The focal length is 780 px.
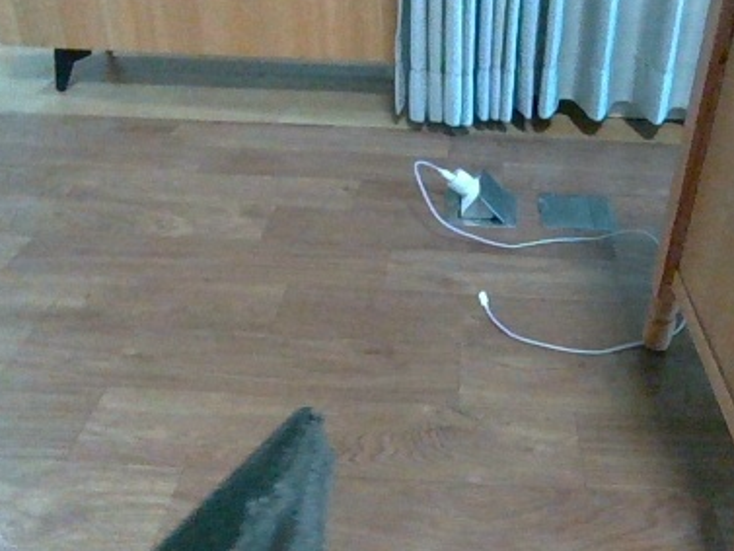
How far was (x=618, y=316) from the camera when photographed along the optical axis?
104.3 centimetres

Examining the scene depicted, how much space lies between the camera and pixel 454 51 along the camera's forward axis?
1.470 m

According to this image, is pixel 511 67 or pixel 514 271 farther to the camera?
pixel 511 67

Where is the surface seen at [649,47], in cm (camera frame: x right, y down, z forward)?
(56.8, -46.0, 151.7)

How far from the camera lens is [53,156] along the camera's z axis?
1.519m

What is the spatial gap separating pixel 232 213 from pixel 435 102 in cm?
49.5

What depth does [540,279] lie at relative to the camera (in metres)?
1.128

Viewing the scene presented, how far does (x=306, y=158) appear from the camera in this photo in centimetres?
148.6

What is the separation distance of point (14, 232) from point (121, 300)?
11.45 inches

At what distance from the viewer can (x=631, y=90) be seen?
159.1cm

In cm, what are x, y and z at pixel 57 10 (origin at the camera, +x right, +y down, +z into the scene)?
(-63.9, -55.0, 169.3)

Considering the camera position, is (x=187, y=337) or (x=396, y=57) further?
(x=396, y=57)

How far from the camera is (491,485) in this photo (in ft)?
2.628

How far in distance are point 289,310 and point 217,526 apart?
1007 mm

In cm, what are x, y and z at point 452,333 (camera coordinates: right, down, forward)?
(11.4, 7.7, 102.1)

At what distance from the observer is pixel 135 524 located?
0.785m

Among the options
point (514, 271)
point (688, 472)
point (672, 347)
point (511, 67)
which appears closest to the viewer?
point (688, 472)

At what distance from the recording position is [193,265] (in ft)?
3.878

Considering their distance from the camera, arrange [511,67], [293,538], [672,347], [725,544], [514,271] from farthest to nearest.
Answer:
[511,67] > [514,271] > [672,347] > [725,544] > [293,538]

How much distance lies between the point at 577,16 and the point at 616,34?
86mm

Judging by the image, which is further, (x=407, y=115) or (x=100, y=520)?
(x=407, y=115)

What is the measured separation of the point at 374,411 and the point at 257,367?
6.64 inches

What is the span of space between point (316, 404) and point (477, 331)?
0.242 m
